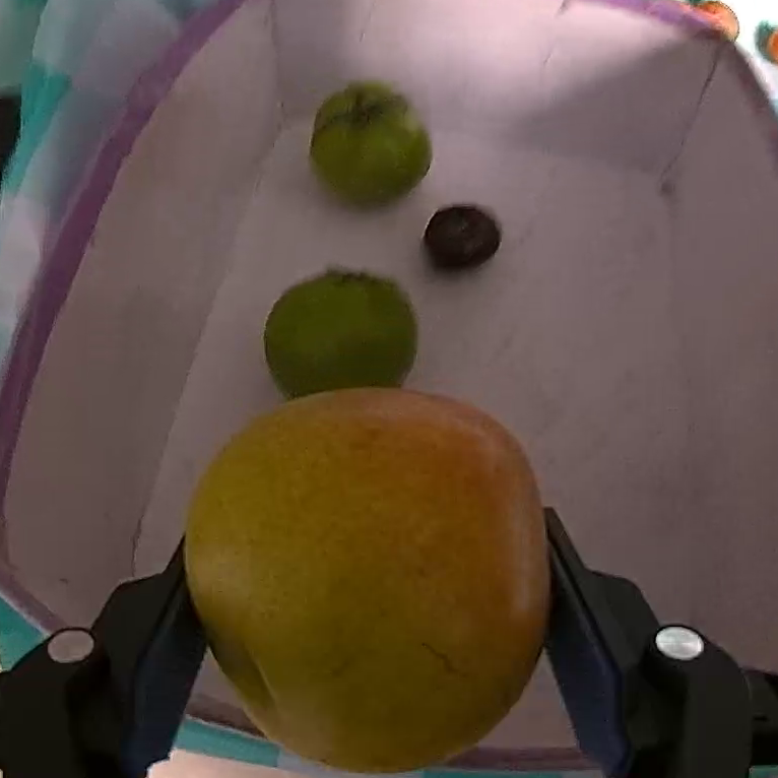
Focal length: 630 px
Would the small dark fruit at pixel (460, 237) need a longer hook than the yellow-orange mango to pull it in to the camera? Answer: yes
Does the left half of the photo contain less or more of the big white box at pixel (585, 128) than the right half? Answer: less
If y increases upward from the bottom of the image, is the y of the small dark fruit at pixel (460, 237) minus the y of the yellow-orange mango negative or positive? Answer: positive
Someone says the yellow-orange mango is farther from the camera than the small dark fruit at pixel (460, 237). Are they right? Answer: no
